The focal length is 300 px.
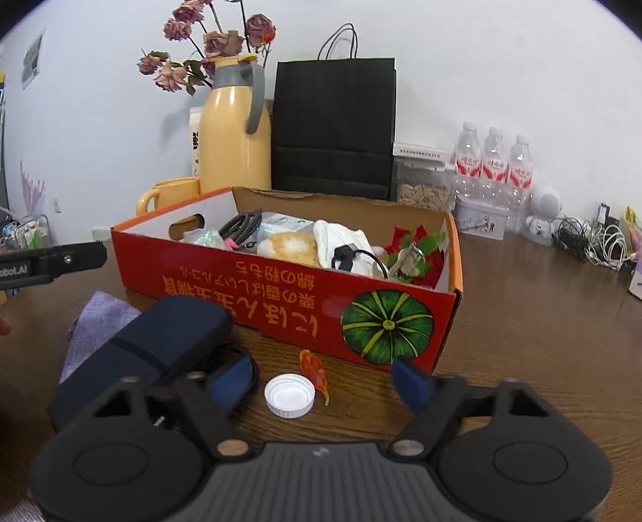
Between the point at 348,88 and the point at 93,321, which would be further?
the point at 348,88

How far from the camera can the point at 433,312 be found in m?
0.17

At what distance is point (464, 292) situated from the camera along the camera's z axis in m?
0.31

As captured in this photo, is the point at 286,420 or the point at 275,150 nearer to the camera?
the point at 286,420

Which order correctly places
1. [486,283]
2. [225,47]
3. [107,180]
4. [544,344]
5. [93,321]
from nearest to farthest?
1. [93,321]
2. [544,344]
3. [486,283]
4. [225,47]
5. [107,180]

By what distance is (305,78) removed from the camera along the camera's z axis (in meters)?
0.50

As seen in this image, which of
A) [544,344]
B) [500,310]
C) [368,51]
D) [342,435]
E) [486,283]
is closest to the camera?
[342,435]

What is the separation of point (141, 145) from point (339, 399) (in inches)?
40.57

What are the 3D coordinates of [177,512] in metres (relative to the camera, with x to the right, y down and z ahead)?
(-0.024, 0.037, 0.035)

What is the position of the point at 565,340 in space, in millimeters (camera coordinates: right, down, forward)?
(254, 53, 231)

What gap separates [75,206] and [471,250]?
155.4 centimetres

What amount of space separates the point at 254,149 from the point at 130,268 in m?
0.32

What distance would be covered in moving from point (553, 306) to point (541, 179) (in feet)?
1.43

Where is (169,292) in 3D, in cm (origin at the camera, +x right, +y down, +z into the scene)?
(-14.3, 0.2, 25.2)

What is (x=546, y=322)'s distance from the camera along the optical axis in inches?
10.24

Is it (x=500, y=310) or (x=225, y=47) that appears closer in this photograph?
(x=500, y=310)

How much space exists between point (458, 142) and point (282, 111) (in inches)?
15.35

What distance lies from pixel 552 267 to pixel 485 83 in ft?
1.41

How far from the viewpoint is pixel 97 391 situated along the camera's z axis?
0.12 meters

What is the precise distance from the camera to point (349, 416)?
169mm

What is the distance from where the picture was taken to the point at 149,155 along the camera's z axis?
0.79 meters

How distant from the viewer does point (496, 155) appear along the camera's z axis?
0.53 metres

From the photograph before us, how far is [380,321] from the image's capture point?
0.18 meters
